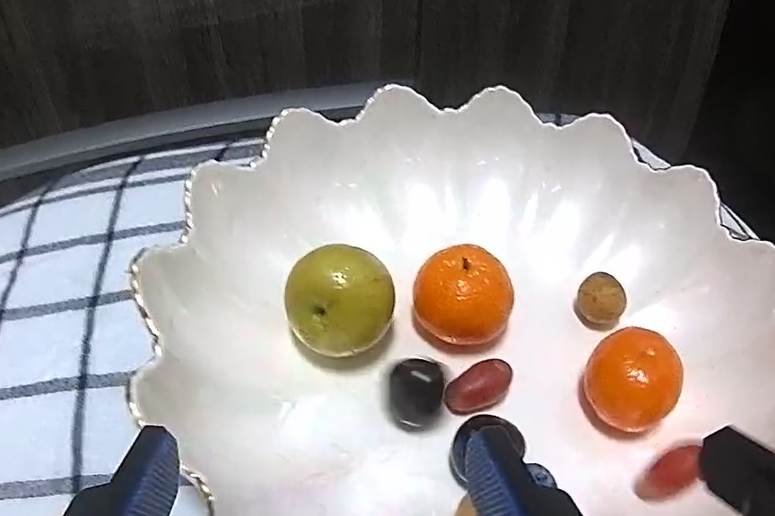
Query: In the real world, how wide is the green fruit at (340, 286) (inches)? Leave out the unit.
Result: 1.8
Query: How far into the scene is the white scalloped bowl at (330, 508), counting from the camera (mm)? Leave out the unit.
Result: 196
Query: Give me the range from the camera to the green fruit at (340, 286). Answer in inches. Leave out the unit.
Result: 8.7
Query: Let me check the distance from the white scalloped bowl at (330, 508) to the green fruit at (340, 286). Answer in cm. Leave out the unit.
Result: 8.8
